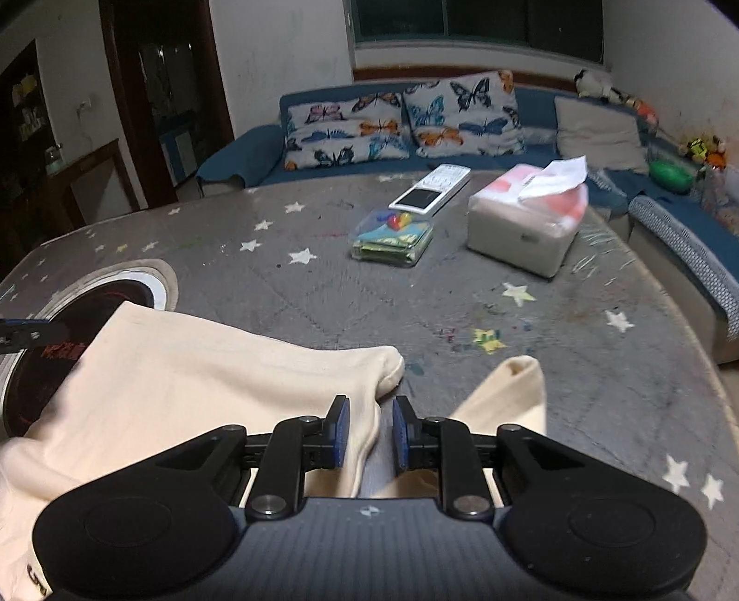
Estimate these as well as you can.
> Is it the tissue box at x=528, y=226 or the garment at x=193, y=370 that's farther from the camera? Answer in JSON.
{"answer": "tissue box"}
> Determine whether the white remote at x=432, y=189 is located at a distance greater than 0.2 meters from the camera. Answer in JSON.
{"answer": true}
